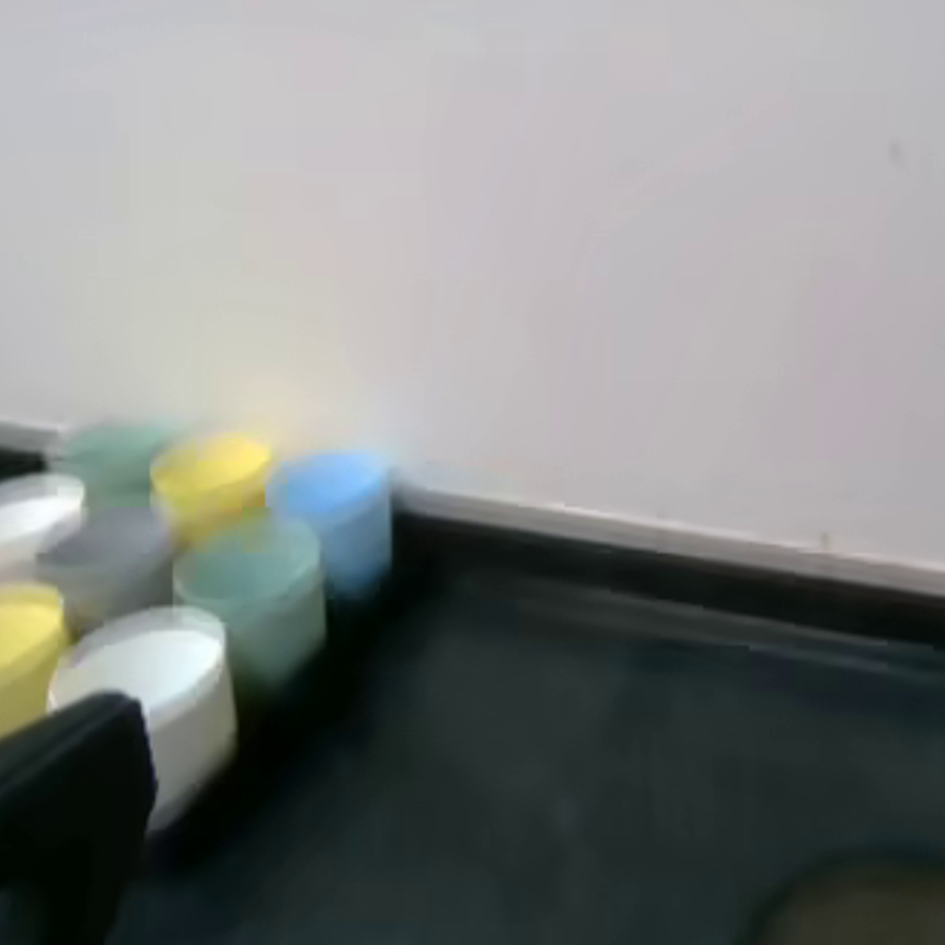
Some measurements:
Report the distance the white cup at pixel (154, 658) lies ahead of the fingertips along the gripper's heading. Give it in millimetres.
279 mm

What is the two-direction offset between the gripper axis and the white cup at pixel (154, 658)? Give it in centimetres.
22.6 cm left, 23.7 cm down

